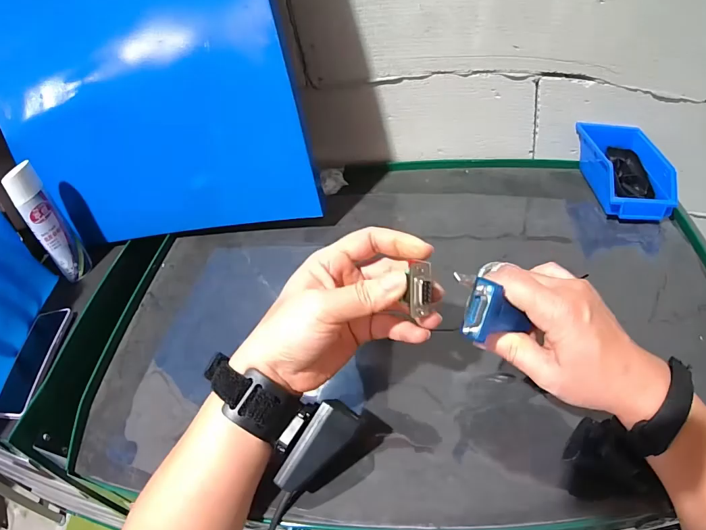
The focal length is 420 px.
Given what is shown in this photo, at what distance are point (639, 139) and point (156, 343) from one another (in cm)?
66.7

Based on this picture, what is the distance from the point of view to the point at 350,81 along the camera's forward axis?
0.511 m

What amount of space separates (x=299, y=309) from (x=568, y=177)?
1.538 feet

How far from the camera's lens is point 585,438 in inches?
9.16

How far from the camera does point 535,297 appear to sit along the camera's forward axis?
222 millimetres

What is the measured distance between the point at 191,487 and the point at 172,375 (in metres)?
0.175

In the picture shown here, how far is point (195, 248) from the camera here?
0.521 m

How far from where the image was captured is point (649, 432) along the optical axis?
18.8 centimetres

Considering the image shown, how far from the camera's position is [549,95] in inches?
19.02

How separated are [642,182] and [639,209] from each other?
0.063 m

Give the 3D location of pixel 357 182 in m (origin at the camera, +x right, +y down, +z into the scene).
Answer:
(0.006, -0.113, 0.566)

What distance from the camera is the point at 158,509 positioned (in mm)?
209

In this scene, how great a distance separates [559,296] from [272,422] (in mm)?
190

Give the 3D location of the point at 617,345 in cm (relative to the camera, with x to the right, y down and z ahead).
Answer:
(15.7, 4.3, 20.6)

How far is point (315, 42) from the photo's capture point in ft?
1.571

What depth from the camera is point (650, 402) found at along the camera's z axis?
0.623 ft

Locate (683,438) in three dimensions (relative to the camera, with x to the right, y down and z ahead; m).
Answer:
(0.206, 0.097, 0.177)
